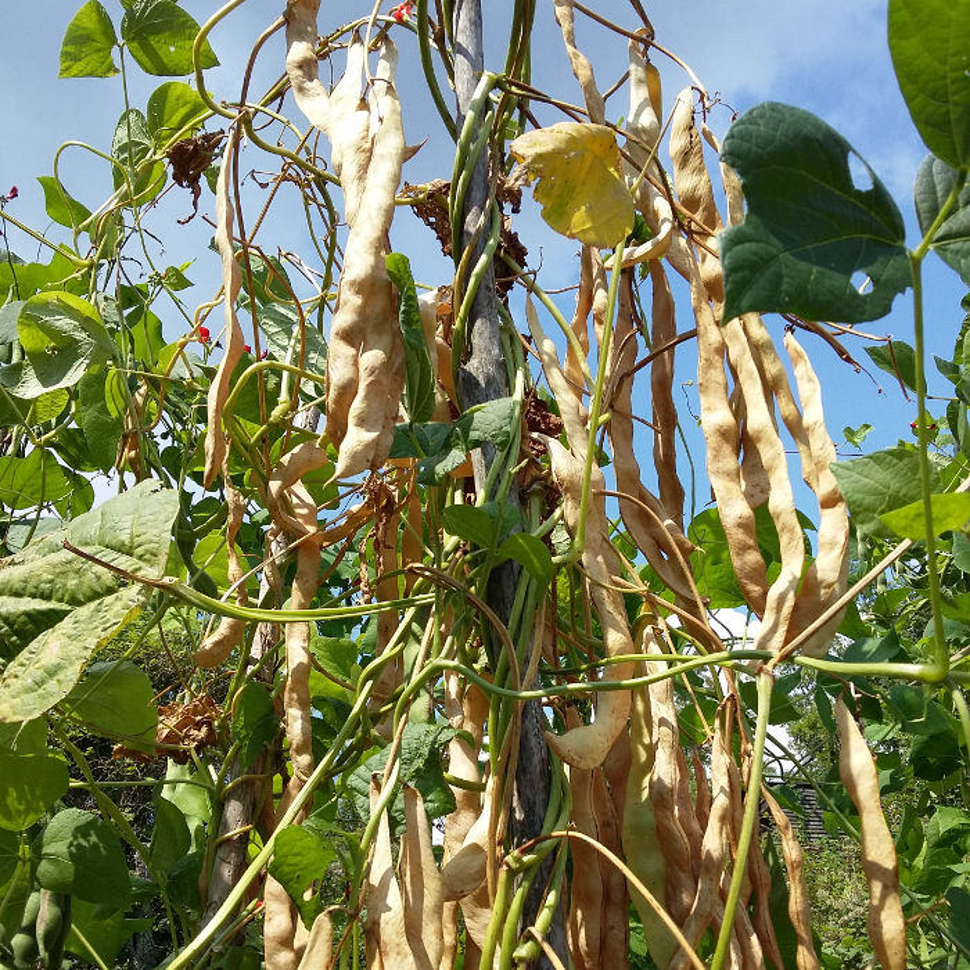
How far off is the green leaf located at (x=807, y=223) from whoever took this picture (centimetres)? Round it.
Roughly 54 cm.
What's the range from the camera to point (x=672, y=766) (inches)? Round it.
Its depth is about 29 in.
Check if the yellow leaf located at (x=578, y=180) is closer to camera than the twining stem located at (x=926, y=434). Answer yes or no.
No
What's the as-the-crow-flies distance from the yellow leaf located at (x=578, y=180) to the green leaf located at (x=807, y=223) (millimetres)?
That's roughly 206 mm.
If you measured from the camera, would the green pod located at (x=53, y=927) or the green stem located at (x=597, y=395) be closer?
The green stem is nearer the lens.
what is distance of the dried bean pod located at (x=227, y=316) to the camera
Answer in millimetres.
722 mm or so.
